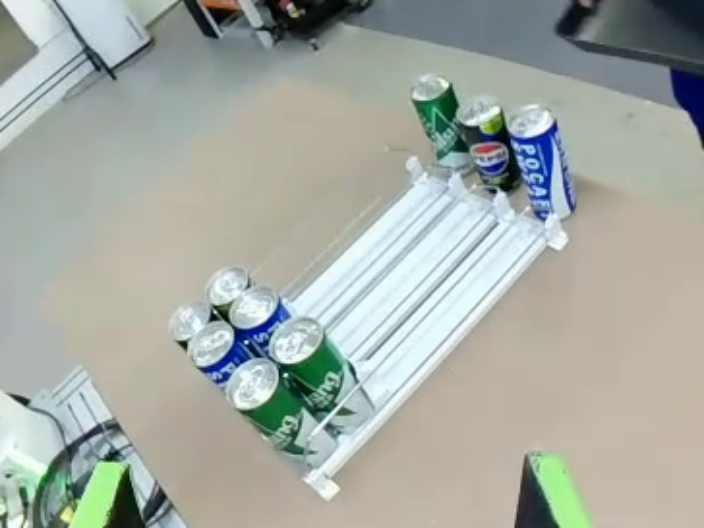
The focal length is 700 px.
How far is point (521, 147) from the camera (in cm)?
71.7
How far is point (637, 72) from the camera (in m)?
2.23
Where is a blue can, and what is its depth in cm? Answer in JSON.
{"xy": [217, 351], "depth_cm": 65.0}
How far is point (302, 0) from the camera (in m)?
3.34
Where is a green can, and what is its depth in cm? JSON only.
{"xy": [436, 103], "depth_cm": 80.8}
